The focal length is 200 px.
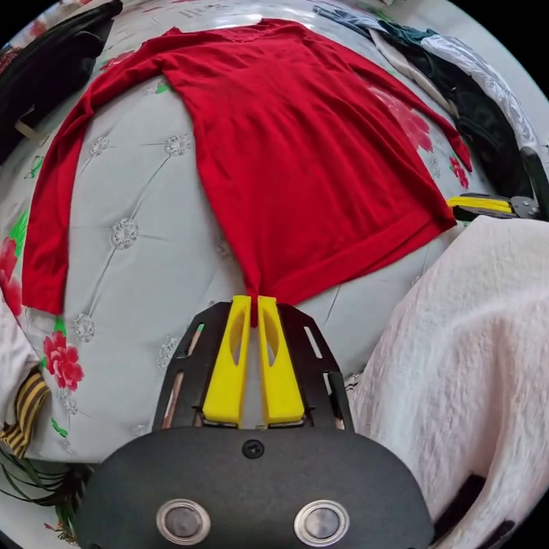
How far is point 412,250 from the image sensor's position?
24.8 centimetres

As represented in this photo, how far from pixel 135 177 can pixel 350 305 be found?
0.30 m

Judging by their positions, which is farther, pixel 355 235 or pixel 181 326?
pixel 355 235

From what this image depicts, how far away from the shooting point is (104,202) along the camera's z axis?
0.580 ft

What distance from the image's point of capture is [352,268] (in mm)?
222

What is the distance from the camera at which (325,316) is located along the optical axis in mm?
216

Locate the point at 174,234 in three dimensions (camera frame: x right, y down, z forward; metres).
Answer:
(-0.107, -0.046, 0.194)

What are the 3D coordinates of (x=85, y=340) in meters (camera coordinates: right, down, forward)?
(-0.235, 0.075, 0.160)

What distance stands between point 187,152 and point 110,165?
108mm

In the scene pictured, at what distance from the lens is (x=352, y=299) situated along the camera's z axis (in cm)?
22.5

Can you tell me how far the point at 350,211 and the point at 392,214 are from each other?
7.1cm

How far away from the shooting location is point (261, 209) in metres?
0.21

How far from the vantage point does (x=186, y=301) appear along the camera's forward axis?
192 millimetres

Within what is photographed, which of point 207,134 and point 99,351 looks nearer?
point 99,351

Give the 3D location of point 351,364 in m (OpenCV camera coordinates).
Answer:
(0.099, 0.110, 0.218)

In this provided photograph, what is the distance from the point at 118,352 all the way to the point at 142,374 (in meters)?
0.04

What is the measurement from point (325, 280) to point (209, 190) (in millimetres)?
162

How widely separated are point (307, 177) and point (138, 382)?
1.037ft

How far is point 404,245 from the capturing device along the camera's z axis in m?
0.24

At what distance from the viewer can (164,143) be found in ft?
0.64
